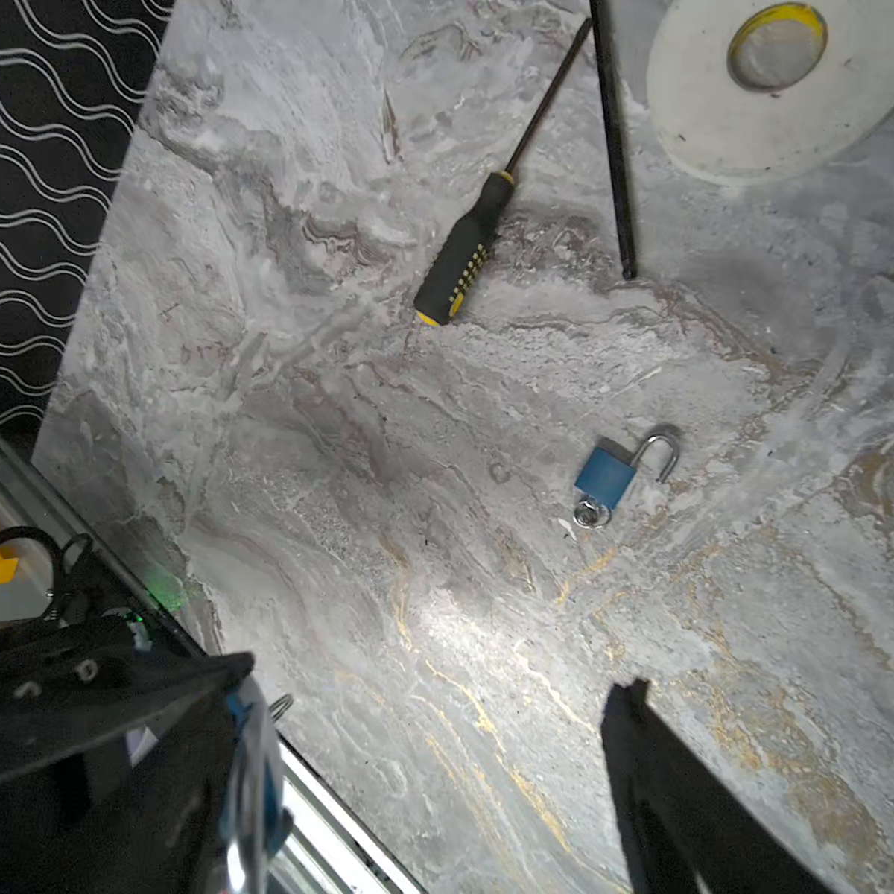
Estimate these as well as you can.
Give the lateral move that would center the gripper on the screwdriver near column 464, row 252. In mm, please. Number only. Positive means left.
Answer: -33
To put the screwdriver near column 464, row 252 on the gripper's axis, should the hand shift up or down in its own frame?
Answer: up
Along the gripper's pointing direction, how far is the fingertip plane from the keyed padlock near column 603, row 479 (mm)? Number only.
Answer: 174
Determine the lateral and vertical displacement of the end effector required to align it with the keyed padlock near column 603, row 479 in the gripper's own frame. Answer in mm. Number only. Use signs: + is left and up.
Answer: [-106, -57]
